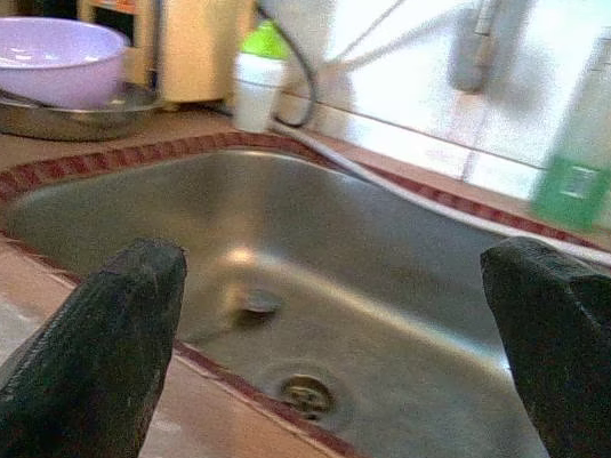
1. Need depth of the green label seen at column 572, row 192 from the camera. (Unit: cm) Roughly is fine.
42 centimetres.
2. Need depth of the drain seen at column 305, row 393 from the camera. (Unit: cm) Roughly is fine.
40 centimetres.
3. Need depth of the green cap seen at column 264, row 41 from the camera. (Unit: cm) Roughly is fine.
48 centimetres.
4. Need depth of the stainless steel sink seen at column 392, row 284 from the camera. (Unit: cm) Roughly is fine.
49 centimetres.
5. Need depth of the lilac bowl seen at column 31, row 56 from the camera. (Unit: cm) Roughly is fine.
41 centimetres.
